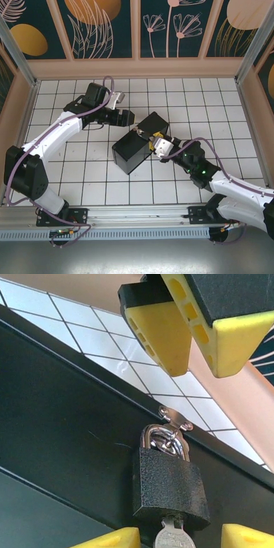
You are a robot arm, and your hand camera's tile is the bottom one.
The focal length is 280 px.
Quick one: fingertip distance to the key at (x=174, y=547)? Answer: approx. 0.8 centimeters
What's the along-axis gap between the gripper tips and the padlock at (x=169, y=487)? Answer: approx. 2.2 centimeters
